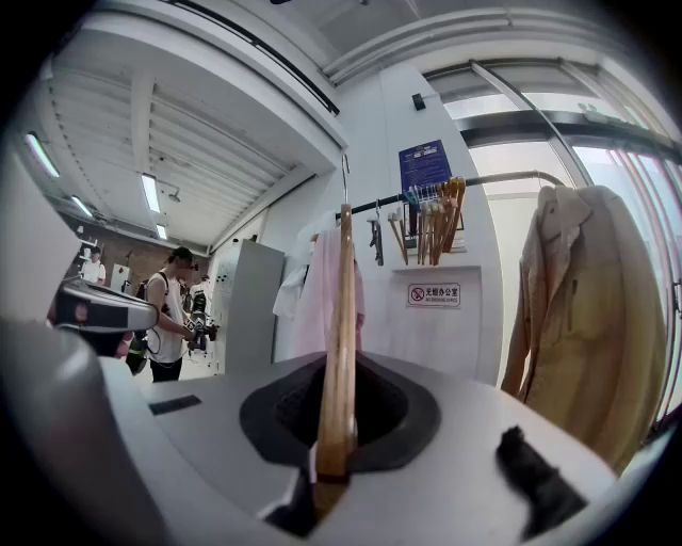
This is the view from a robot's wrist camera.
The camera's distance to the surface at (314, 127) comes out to 117.8 centimeters.
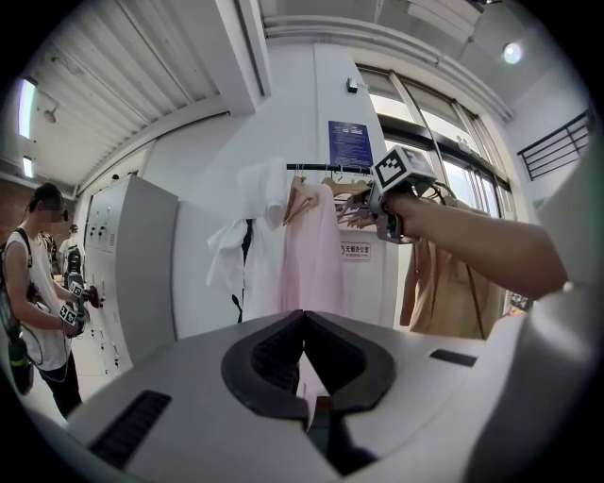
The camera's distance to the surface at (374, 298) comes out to 78.9 centimeters.
